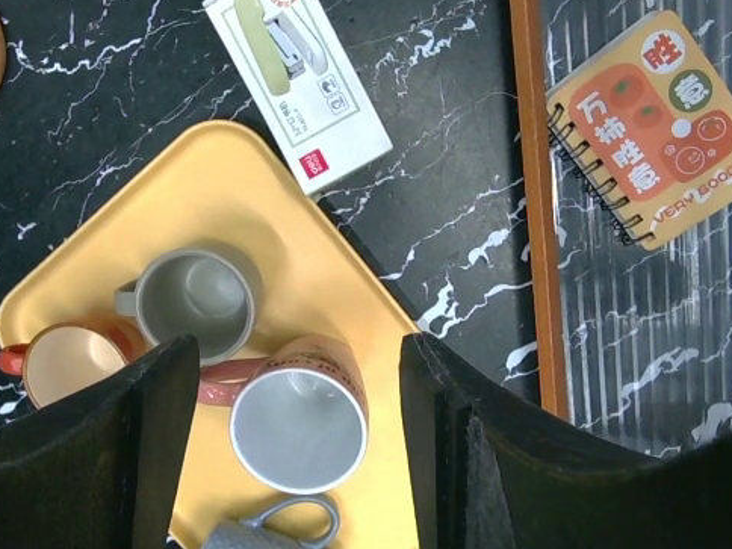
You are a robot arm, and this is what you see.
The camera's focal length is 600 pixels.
| the point at (217, 47) observed depth | 339 mm |
| the point at (325, 495) z-depth | 396 mm |
| depth at the point at (681, 389) | 375 mm |
| the point at (328, 156) depth (from camera) | 316 mm |
| camera range to the point at (378, 368) | 375 mm |
